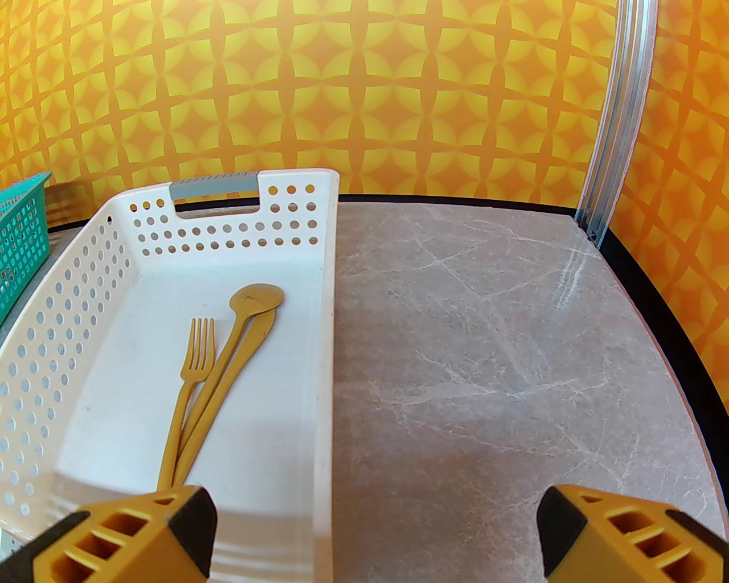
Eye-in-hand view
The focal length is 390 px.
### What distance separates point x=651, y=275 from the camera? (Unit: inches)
13.3in

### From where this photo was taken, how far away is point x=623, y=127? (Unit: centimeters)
33.3cm

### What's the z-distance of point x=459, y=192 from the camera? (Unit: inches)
17.3in

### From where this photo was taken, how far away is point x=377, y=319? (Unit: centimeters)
27.7cm

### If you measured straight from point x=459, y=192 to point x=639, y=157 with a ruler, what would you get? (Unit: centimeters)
23.9cm

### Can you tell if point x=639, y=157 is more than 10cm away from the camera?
yep

